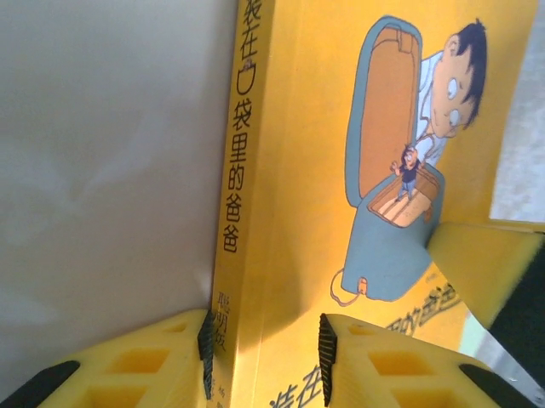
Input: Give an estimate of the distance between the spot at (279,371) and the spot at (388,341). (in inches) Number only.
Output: 1.5
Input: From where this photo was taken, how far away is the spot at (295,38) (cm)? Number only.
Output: 7.3
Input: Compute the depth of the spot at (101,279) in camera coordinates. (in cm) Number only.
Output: 7.2
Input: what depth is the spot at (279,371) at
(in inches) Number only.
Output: 3.8
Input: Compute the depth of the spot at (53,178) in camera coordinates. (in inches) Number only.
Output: 2.4
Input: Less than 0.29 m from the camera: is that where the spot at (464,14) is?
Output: yep
